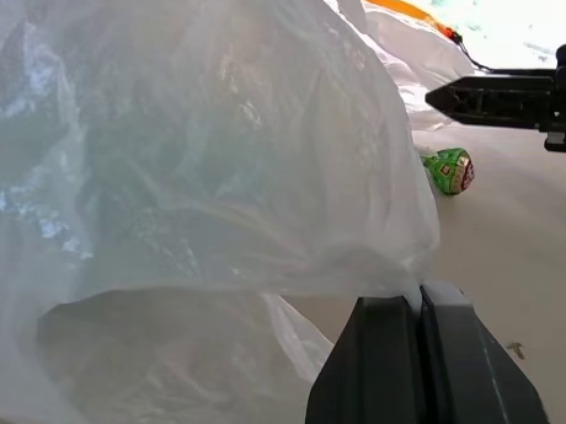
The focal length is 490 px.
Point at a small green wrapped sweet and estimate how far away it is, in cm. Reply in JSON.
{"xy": [450, 171], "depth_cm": 25.9}
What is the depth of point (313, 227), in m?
0.088
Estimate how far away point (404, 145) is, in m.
0.096
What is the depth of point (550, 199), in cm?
28.3
